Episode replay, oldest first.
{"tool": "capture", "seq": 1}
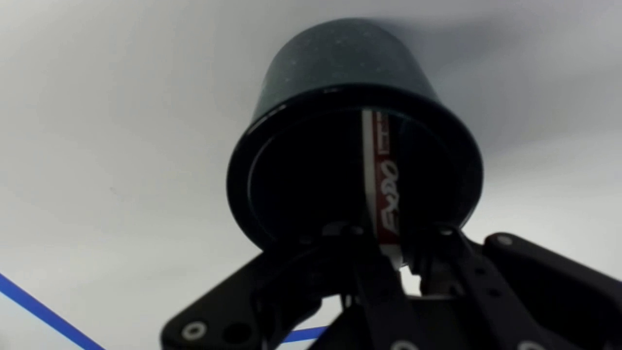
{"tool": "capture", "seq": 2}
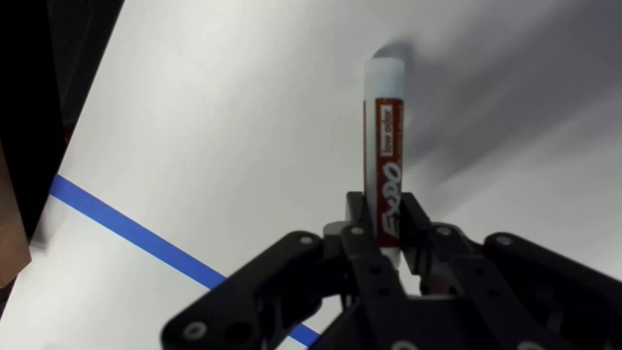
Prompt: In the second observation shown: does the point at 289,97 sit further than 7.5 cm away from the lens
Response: Yes

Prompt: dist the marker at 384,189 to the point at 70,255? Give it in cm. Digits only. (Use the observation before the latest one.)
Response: 30.5

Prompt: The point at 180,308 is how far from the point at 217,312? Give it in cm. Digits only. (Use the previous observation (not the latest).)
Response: 32.0

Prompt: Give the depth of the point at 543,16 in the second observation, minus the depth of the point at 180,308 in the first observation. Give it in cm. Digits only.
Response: -22.1

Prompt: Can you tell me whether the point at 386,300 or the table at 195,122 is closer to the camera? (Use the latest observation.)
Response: point at 386,300

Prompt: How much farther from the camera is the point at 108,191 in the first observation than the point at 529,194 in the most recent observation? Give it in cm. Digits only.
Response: 7.0

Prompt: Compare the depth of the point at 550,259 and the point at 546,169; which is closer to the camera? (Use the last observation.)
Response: point at 550,259

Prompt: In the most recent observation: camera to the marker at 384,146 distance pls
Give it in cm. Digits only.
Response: 15.0

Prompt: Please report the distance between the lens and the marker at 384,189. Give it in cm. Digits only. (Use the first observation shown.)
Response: 14.8

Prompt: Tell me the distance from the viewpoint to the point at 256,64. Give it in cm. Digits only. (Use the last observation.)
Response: 17.8

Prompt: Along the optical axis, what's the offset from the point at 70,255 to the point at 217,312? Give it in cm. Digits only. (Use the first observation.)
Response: -23.0

